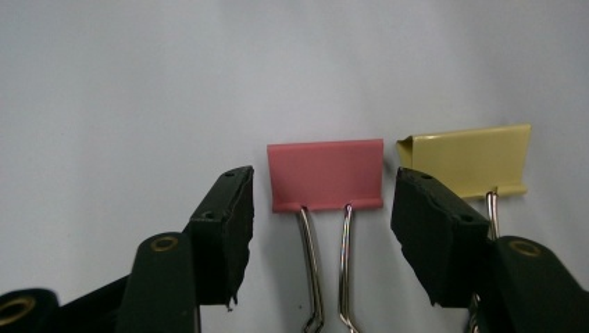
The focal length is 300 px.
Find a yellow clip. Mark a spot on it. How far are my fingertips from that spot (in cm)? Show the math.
Where the fingertips would meet: at (318, 184), depth ≈ 11.2 cm
Yellow clip: at (473, 158), depth ≈ 9.8 cm
Forward = object depth - fingertip depth = 9.8 - 11.2 = -1.4 cm
Right of the fingertips ≈ 4.9 cm
Down from the fingertips ≈ -0.9 cm
Total distance = √(forward² + right² + down²) = √((-1.4)² + 4.9² + (-0.9)²) = 5.2 cm
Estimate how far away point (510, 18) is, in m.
0.144
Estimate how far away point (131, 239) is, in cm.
12.2
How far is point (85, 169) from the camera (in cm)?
13.1
